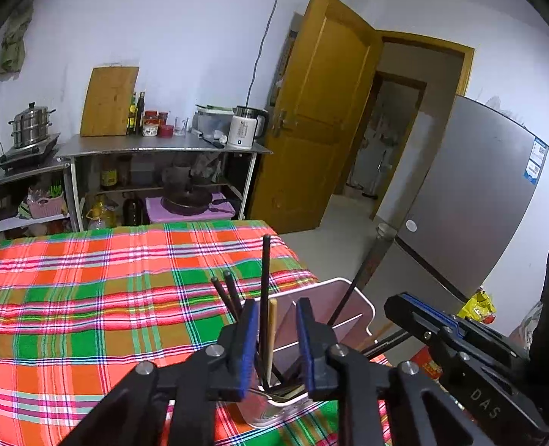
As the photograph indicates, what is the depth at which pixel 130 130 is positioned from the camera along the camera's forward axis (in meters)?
1.138

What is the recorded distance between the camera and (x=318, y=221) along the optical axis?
2.196m

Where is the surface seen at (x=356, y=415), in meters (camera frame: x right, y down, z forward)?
(0.023, 0.052, 0.044)

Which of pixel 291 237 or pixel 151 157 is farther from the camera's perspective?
pixel 291 237

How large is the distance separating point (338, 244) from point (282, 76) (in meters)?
1.488

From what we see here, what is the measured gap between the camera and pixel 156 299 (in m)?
0.310

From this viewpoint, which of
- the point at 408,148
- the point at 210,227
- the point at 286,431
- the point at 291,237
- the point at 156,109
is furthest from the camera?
the point at 408,148

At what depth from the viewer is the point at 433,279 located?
2.744ft

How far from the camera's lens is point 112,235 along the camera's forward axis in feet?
1.378

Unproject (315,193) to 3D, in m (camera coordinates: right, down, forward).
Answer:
(0.345, -0.248, 1.951)

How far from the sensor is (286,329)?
0.819 ft

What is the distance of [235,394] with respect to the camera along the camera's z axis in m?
0.060

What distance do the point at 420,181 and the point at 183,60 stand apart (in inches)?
103.10

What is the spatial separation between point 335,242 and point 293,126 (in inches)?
45.12

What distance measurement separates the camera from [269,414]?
17.2cm

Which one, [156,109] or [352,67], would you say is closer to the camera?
[156,109]

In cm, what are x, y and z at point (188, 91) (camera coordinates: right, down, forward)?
(-54.4, -86.2, 126.1)

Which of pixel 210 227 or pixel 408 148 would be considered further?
pixel 408 148

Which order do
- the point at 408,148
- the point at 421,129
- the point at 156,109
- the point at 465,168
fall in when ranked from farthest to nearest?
the point at 408,148
the point at 421,129
the point at 156,109
the point at 465,168

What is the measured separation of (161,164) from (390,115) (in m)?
3.202

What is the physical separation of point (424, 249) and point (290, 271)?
2.543 feet

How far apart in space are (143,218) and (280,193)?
0.975 meters

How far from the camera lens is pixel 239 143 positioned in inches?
47.87
